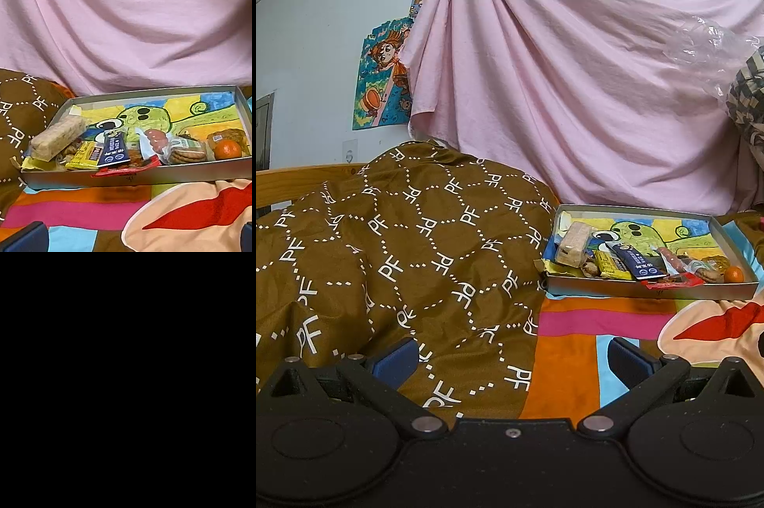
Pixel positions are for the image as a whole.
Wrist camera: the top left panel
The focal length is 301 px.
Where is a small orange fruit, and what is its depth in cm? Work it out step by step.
Pixel: (227, 149)
Endpoints: (213, 149), (241, 149)
Apparent size = 241 - 213 = 28 px
True size: about 3.7 cm
Distance = focal length * true size / apparent size = 301 * 3.7 / 28 = 39.8 cm
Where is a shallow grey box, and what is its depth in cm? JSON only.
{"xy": [142, 176], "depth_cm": 39.6}
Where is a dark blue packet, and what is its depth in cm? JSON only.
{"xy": [113, 149], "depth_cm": 42.2}
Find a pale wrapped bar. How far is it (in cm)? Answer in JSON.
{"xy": [57, 137], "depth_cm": 44.3}
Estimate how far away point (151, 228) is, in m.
0.362
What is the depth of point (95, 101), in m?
0.618
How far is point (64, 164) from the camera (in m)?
0.440
